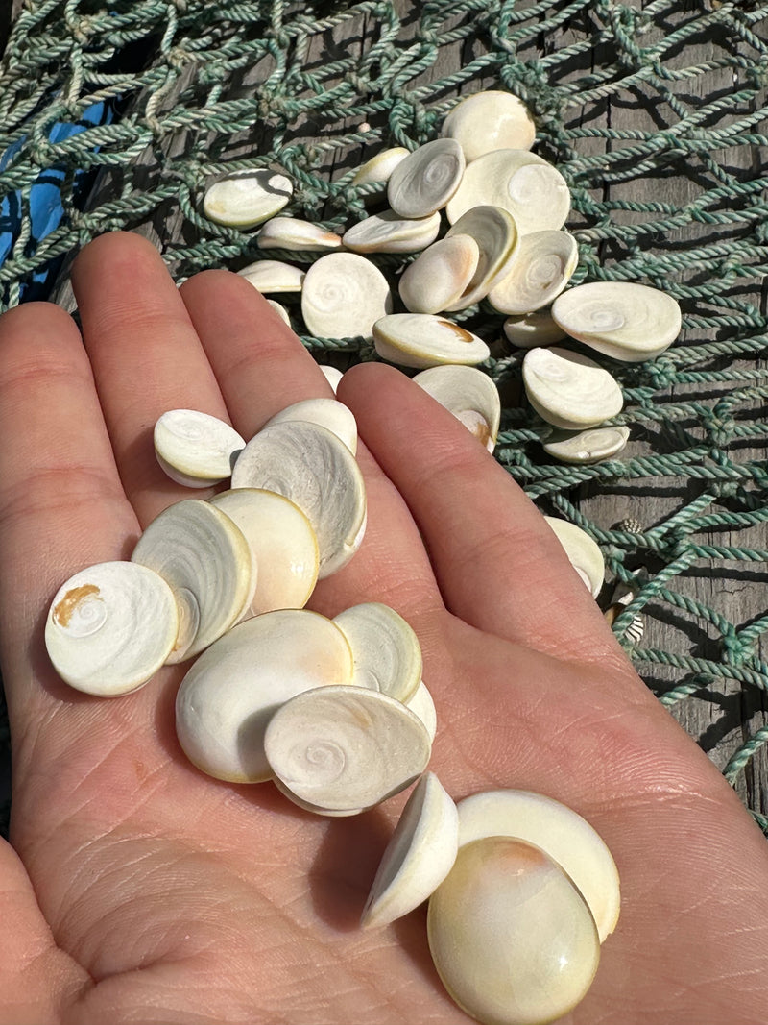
Find the distance between the surface at column 151, row 586 and the camera. Use centimeters. Use a full sentence.
The surface at column 151, row 586 lies at roughly 18.4 centimeters from the camera.
How far apart are the surface at column 658, row 779 and the white shell seen at column 254, row 689 in real space, point to point (centimeters)? Use a full sentence.
The distance separating the surface at column 658, row 779 and the white shell seen at column 254, row 689 is roughly 5.0 centimeters.
How far off is the surface at column 400, row 473 from the surface at column 333, row 854 (centimeters)? Use a full sentence.
distance from the surface at column 333, row 854 to the surface at column 400, row 473 is roughly 6.3 centimeters
If I'm looking through this camera, how far away is the white shell seen at column 254, row 689 (centimeters)? Use a full sentence.
The camera sees the white shell seen at column 254, row 689 at a depth of 17.1 centimeters.
